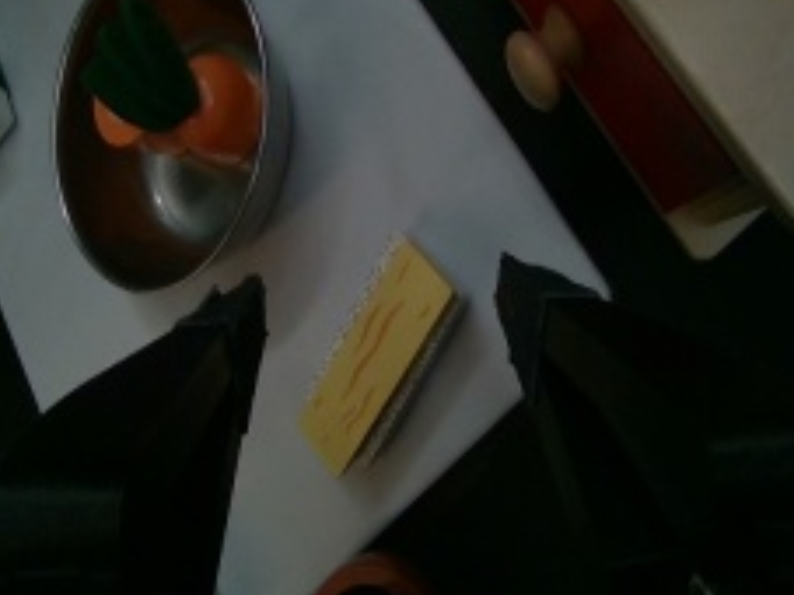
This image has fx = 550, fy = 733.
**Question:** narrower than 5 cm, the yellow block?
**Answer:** yes

